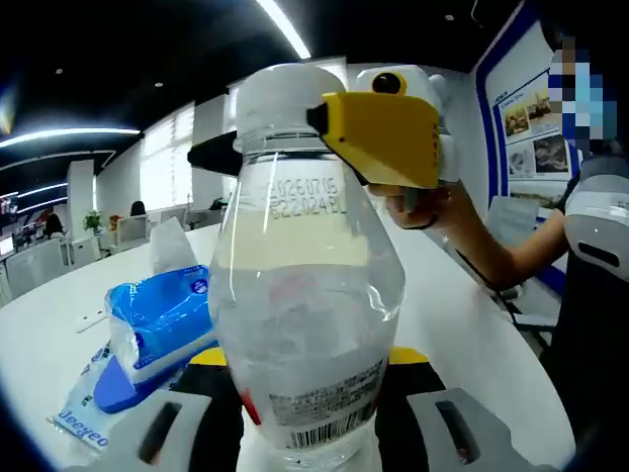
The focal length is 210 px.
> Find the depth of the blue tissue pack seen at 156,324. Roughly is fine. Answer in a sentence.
The camera is separated from the blue tissue pack seen at 156,324 by 12 centimetres.
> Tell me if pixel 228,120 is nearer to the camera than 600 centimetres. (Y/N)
Y
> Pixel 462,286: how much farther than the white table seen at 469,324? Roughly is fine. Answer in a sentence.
Subtracting the depth of the white table seen at 469,324 from that of pixel 462,286 gives 9 centimetres.
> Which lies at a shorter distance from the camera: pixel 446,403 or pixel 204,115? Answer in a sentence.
Comparing pixel 446,403 with pixel 204,115, the nearer to the camera is pixel 446,403.
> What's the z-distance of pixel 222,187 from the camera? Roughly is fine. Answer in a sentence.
Looking through the camera, pixel 222,187 is about 282 centimetres away.
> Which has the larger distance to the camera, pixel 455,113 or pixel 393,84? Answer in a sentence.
Between pixel 455,113 and pixel 393,84, the one lying at greater depth is pixel 455,113.
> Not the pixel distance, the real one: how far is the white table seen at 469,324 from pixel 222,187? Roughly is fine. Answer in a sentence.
As the crow flies, the white table seen at 469,324 to pixel 222,187 is 313 centimetres.
